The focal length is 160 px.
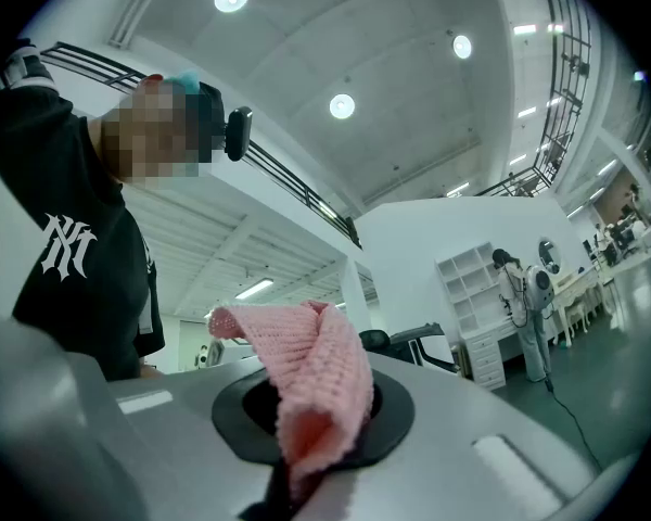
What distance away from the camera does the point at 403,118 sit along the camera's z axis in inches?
150.88

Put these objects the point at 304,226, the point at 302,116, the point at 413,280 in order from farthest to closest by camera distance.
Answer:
the point at 302,116 → the point at 413,280 → the point at 304,226

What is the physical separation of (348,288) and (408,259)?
53.57 inches

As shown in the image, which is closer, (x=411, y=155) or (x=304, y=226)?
(x=304, y=226)

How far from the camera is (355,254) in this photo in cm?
299.1

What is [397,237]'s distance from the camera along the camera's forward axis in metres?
3.171

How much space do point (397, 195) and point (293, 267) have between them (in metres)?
5.716

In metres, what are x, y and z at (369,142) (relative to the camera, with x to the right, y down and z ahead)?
(1.426, -3.719, 4.479)

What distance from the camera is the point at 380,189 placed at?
20.556 feet

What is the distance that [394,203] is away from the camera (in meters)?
3.398

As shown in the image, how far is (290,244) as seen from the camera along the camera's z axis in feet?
8.313

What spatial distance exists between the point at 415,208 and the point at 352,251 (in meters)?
1.645

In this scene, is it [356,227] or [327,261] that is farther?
[356,227]

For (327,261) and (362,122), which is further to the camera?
(362,122)

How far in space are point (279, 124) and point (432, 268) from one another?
4.299 metres

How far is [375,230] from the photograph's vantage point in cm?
351.5

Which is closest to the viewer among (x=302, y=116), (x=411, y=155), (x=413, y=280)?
(x=413, y=280)

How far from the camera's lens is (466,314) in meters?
2.007

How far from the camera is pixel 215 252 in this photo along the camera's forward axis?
2191 millimetres

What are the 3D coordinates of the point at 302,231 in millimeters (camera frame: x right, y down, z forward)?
(-281, -349, 1949)

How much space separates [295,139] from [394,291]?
398.5 centimetres

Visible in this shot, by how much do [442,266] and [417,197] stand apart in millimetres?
5558

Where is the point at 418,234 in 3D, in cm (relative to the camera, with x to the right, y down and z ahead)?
(178.6, -49.0, 292.2)
